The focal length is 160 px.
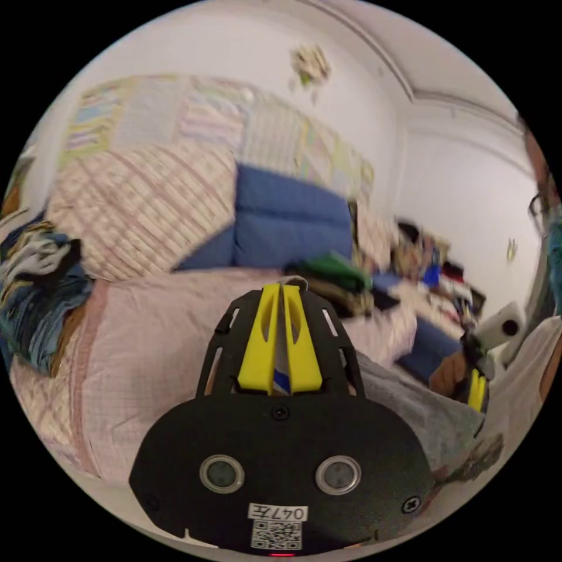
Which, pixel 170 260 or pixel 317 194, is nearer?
pixel 170 260

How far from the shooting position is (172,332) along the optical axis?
42.57 inches

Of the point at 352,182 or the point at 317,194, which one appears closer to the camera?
the point at 317,194

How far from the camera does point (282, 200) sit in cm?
231.5

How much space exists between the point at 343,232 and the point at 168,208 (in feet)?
9.430

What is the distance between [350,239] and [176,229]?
298.6 cm

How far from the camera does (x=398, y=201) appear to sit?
13.851 feet

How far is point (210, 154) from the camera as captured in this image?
1619 mm

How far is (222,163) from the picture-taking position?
172.2cm

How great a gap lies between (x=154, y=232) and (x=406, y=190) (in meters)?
6.391

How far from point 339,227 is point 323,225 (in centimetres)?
42.7

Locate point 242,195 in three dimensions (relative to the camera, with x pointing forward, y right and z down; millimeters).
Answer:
(2049, -574, -1273)

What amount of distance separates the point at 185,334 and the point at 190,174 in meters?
1.813

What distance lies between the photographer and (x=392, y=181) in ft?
13.096

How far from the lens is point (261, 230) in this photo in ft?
7.297

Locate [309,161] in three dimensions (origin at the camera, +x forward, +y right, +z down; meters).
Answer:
(3.025, 0.600, -2.799)

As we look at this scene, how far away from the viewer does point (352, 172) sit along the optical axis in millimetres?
3517

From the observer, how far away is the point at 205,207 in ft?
5.670

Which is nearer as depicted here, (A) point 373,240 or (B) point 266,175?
(B) point 266,175

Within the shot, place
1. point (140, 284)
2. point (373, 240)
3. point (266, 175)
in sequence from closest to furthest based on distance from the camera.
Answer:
1. point (140, 284)
2. point (266, 175)
3. point (373, 240)

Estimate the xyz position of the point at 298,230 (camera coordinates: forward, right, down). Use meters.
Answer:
(2.461, 0.235, -0.861)

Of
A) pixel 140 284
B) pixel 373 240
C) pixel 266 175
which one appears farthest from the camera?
pixel 373 240

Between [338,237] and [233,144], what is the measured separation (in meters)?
2.644
